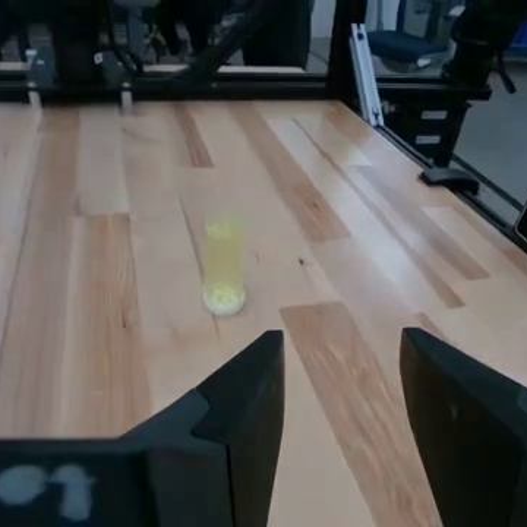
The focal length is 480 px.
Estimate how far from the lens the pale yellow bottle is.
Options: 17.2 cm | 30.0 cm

30.0 cm

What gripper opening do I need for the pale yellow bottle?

2.3 cm

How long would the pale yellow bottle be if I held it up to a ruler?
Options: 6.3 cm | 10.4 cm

6.3 cm

